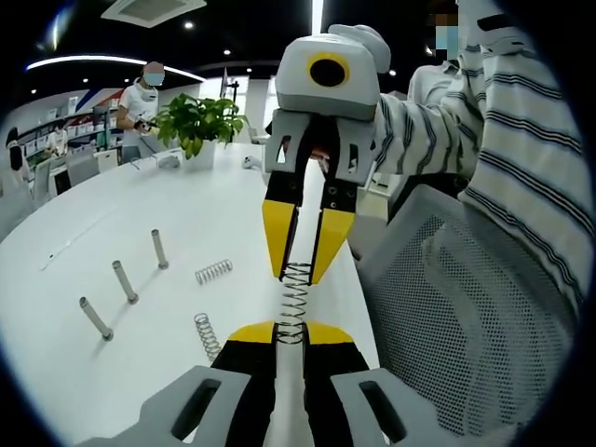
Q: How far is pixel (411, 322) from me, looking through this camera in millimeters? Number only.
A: 186
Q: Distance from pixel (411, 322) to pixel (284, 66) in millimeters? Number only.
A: 276
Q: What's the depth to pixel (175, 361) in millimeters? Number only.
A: 131
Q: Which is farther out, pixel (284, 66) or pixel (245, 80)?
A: pixel (245, 80)
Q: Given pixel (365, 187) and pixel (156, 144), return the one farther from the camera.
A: pixel (156, 144)
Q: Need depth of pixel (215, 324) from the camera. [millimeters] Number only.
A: 181
